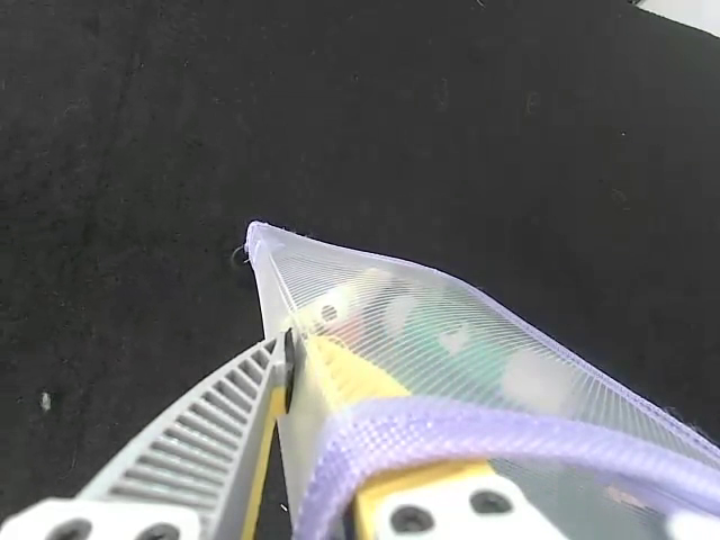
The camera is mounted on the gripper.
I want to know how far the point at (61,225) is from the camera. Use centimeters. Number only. 27.1
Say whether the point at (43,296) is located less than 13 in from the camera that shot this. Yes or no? yes
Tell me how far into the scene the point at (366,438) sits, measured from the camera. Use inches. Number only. 3.5
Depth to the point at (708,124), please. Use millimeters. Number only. 381
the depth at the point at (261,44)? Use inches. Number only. 12.7
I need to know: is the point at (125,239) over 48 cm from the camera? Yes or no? no
